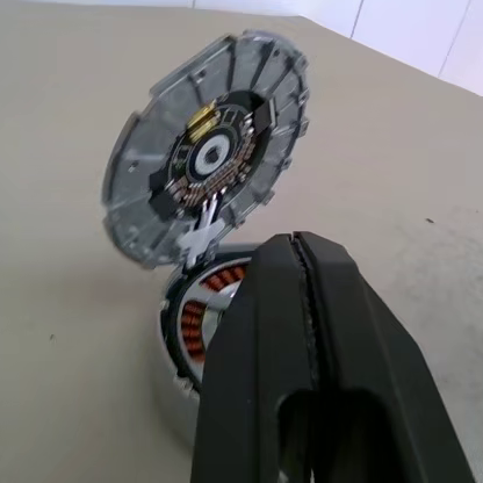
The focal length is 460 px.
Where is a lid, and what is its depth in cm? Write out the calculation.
Location: (200, 158)
Endpoints: (114, 242), (300, 53)
Span in the image = sqrt((300 - 114)^2 + (242 - 53)^2) = 265 px
True span: about 8.9 cm
Distance from the camera = focal length * true span / span in the image = 460 * 8.9 / 265 = 15.4 cm
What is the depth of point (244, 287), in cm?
7.8
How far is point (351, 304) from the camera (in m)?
0.070
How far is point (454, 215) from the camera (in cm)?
34.0
